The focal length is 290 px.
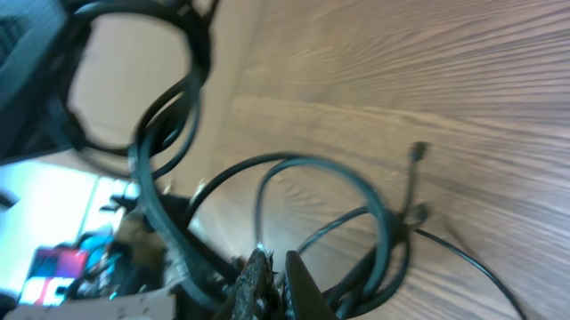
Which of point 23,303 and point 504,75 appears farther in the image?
point 23,303

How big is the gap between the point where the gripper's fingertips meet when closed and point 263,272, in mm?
20

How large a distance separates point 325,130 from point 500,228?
305 millimetres

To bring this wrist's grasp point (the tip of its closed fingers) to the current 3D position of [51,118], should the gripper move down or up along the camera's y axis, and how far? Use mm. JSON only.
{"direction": "up", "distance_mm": 53}

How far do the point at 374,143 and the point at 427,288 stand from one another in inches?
7.72

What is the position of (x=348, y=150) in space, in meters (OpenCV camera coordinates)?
(0.104, -0.012, 0.456)

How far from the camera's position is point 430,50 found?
15.03 inches

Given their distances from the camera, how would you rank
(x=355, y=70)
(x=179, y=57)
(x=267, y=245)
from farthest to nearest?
1. (x=179, y=57)
2. (x=267, y=245)
3. (x=355, y=70)

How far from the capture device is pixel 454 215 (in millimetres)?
301

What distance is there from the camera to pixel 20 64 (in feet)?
0.34

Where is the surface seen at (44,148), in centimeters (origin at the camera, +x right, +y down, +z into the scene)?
(-12.0, -0.5, 14.4)

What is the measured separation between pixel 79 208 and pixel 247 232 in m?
3.09

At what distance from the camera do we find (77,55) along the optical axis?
0.11 metres

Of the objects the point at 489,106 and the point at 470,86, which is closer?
the point at 489,106

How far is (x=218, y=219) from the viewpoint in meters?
0.79

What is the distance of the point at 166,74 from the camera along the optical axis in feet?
2.83

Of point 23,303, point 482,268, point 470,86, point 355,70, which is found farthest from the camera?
point 355,70

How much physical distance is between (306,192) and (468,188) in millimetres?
264

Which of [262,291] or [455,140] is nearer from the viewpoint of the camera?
[262,291]

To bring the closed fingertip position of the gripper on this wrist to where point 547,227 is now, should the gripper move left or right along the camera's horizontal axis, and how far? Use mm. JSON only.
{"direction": "right", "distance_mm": 221}

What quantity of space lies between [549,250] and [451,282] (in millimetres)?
86

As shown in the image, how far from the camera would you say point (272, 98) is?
728mm

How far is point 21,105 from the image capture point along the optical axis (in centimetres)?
11.3

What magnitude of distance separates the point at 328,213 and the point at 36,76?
0.40 metres

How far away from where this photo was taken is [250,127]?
30.91 inches

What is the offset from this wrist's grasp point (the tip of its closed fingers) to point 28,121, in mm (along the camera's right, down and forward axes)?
(-107, -51, 26)

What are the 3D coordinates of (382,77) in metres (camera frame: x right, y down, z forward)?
(0.152, -0.123, 0.439)
